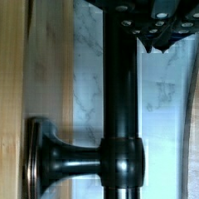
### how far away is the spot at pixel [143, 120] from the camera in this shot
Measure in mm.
216

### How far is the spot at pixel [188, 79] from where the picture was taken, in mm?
217

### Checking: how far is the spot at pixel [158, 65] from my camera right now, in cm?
21.9

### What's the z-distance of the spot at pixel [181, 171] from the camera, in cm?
20.9

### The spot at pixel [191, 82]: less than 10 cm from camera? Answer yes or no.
No

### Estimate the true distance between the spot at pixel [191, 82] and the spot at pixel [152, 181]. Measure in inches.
3.5

